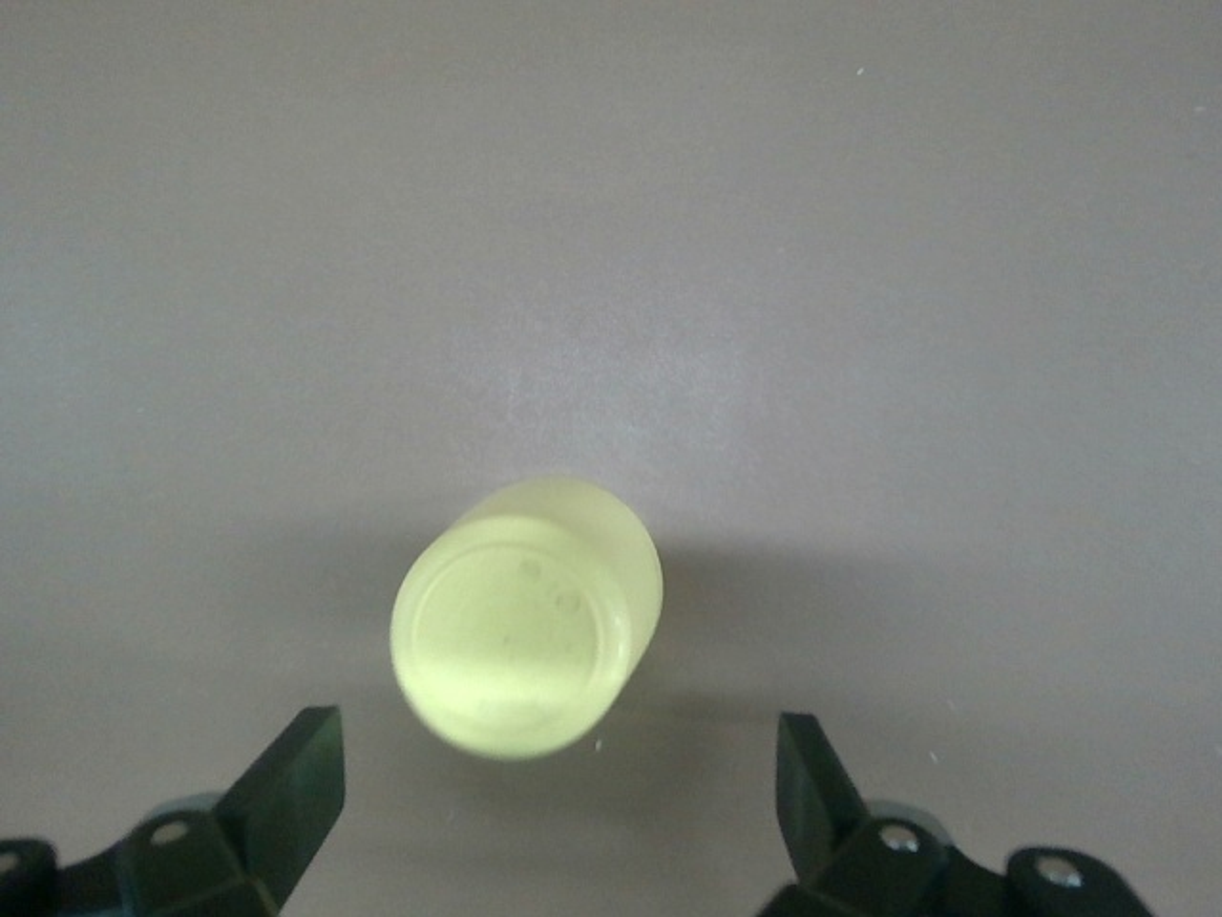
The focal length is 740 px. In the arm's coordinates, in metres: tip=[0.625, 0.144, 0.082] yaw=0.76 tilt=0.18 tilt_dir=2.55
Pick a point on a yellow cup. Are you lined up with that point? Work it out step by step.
Yellow cup: pixel (524, 621)
Where the gripper would land: (568, 726)
Error right in the picture ~ -0.009 m
Error up in the picture ~ 0.024 m
Picture right, in the arm's axes = (cos(yaw), sin(yaw)) = (cos(0.76), sin(0.76)) = (0.725, 0.689)
Picture up, in the arm's axes = (-sin(yaw), cos(yaw)) = (-0.689, 0.725)
Move = error right * picture right + error up * picture up = -0.009 * (0.725, 0.689) + 0.024 * (-0.689, 0.725) = (-0.023, 0.011) m
Goal = tip + move = (0.625, 0.144) + (-0.023, 0.011) = (0.602, 0.155) m
Distance to move = sqrt((-0.023)**2 + 0.011**2) = 0.025 m
Lined up (within 0.02 m)? 0.025 >= 0.02, so no
